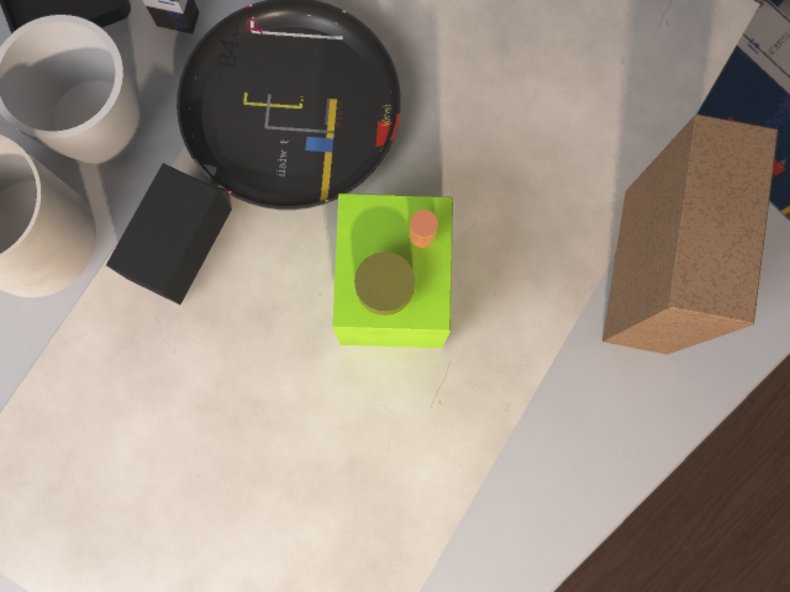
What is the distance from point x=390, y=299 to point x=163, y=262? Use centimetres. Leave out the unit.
13.5
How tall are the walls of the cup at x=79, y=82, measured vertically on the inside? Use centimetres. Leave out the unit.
5.8
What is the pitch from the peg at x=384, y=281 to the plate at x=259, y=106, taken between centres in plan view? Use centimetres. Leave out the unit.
13.5
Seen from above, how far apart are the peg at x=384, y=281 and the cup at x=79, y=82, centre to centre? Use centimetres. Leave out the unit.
21.1
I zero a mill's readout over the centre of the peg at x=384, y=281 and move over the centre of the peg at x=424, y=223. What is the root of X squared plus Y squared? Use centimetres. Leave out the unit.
3.3
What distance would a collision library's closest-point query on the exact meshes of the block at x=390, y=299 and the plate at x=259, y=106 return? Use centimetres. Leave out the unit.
1.4
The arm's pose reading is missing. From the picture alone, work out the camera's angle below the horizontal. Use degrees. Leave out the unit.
80
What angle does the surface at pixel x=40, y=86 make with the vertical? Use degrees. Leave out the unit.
9
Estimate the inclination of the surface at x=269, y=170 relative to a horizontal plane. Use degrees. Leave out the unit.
0
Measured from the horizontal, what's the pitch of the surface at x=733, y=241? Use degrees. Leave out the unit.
0
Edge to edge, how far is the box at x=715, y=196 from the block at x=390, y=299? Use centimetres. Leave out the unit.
9.3
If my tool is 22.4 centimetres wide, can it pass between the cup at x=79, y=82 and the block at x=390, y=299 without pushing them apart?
no
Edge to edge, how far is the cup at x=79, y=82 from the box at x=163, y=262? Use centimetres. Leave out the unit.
3.2
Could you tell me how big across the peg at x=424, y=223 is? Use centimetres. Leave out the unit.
1.3
